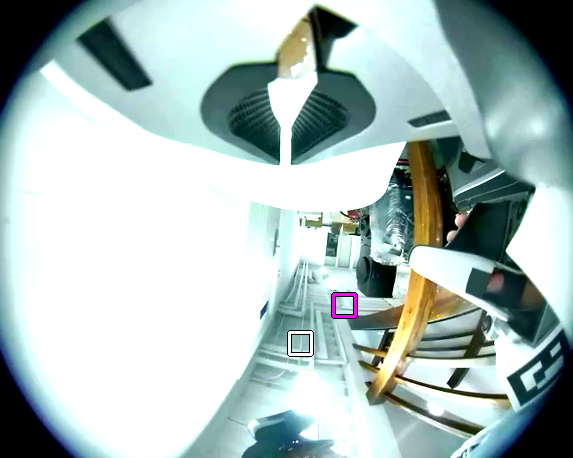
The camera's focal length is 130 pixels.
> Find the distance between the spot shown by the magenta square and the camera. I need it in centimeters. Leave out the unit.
221
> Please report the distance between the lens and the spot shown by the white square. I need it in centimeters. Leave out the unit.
126
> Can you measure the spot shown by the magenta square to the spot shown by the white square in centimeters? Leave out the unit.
133
